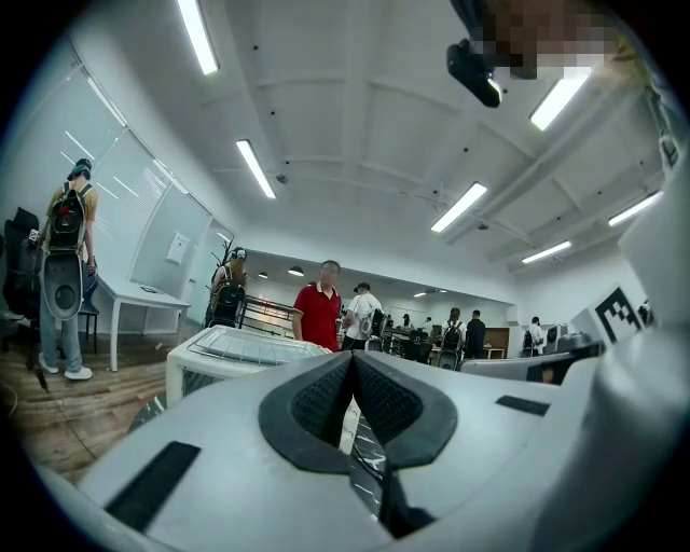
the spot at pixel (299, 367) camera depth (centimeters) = 8
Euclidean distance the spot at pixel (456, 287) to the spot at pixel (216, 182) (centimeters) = 588
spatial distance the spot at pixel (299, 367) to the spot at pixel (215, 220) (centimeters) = 401
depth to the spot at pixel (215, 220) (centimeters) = 275
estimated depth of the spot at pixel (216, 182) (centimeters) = 245
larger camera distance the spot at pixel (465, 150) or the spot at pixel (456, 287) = spot at pixel (456, 287)
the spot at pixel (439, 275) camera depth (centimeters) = 368
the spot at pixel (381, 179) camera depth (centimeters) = 291
